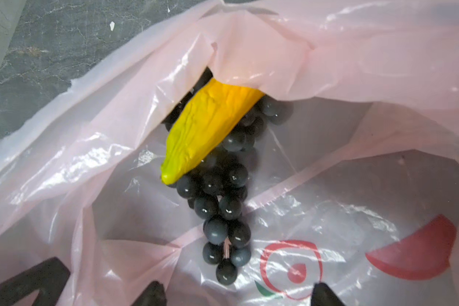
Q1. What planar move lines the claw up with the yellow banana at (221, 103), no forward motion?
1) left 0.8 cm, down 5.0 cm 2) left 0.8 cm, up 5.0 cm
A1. 2

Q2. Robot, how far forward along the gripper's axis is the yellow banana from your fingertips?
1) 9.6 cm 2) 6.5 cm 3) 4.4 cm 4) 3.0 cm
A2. 2

